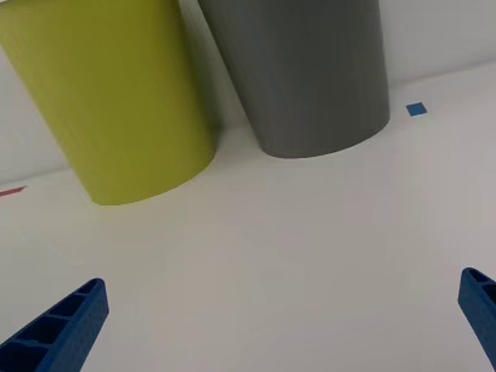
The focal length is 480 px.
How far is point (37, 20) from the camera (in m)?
0.431
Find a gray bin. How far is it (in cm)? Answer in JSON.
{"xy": [298, 22], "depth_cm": 44.2}
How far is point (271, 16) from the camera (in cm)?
44.0
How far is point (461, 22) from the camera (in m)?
0.615
